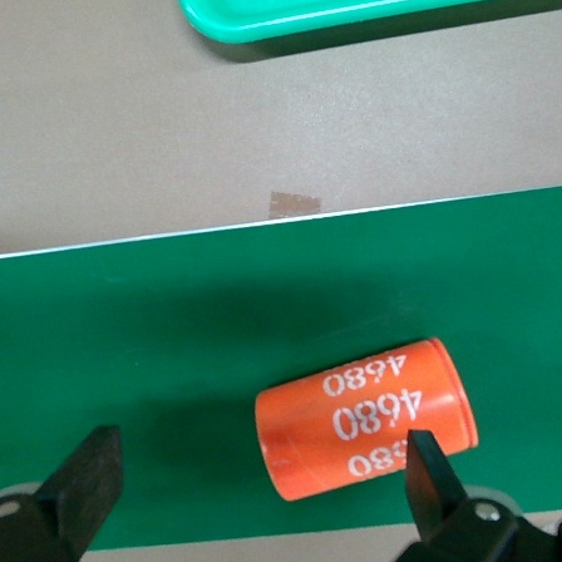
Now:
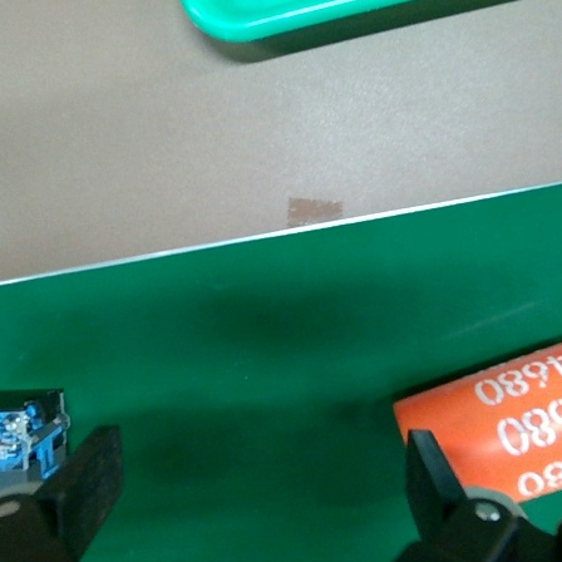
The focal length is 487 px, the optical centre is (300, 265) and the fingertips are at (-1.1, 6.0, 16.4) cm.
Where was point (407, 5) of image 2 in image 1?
[390, 19]
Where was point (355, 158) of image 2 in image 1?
[335, 158]
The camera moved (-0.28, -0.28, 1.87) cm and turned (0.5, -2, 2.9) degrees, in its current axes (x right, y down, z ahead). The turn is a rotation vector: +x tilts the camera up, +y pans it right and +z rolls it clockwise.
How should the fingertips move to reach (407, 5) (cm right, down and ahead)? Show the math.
Match in image 1: (390, 19)
Lens distortion: small
Corrected for the turn = (390, 19) rotated by (-0.5, 2, -2.9) degrees = (395, 18)
Shift in y = 18 - 5 = 13 px
Pixels from centre = 18 - 265 = -247 px
Depth = (focal length · move down - pixels from centre · move ahead) / shift = (487 · (-0.28) - (-247) · 1.87) / 13 = (-136.36 - (-461.89)) / 13 = 325.53 / 13 = 25.0 cm
Right of the camera = (x - centre x) · depth / focal length = (407 - 300) · 25.0 / 487 = 5.5 cm
Down from the camera = (y - centre y) · depth / focal length = (5 - 265) · 25.0 / 487 = -13.3 cm
From the fingertips = (right, down, depth) - fingertips = (5.5, -13.3, 25.0) - (-1.1, 6.0, 16.4) = (6.6, -19.3, 8.6) cm
Between the fingers? no
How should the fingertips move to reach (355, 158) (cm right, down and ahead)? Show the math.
Match in image 1: (335, 158)
Lens distortion: small
Corrected for the turn = (335, 158) rotated by (-0.5, 2, -2.9) degrees = (347, 160)
Shift in x = 347 - 355 = -8 px, too small to triangulate
Estimated depth ≈ 25.7 cm
Right of the camera = (x - centre x) · depth / focal length = (355 - 300) · 25.7 / 487 = 2.9 cm
Down from the camera = (y - centre y) · depth / focal length = (158 - 265) · 25.7 / 487 = -5.6 cm
From the fingertips = (right, down, depth) - fingertips = (2.9, -5.6, 25.7) - (-1.1, 6.0, 16.4) = (4.0, -11.6, 9.3) cm
Between the fingers? no
